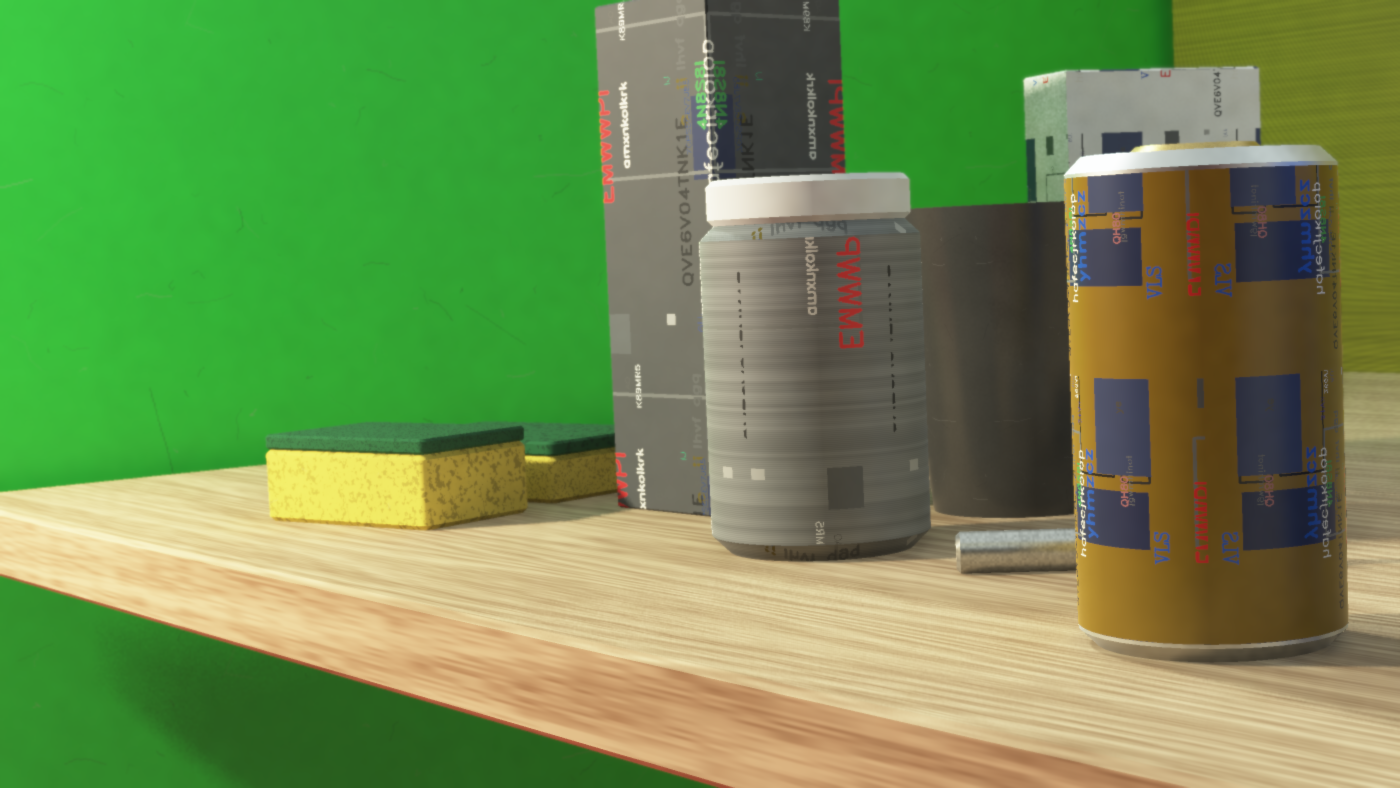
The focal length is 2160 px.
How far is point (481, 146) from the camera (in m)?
1.217
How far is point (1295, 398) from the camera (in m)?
0.509
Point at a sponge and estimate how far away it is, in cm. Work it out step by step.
Pixel: (397, 474)
Endpoints: (268, 476), (525, 476)
Size in pixels = 525 − 268 = 257 px
True size ≈ 10.5 cm
Depth = focal length × true size ÷ size in pixels = 2160 × 10.5 ÷ 257 = 88.2 cm
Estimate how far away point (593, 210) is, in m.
1.263
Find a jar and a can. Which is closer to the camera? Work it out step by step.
Jar: pixel (814, 367), depth ≈ 69.3 cm
Can: pixel (1207, 401), depth ≈ 50.6 cm
Depths: 50.6 < 69.3
Answer: can
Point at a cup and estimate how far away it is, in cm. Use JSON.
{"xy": [997, 359], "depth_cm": 77.7}
